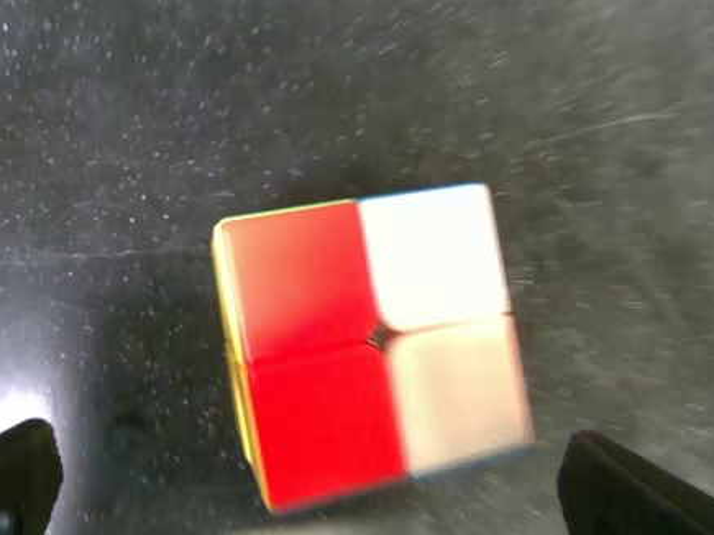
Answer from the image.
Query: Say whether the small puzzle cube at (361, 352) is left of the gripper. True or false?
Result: false
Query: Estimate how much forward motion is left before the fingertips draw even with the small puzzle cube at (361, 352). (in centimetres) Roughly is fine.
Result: 2 centimetres
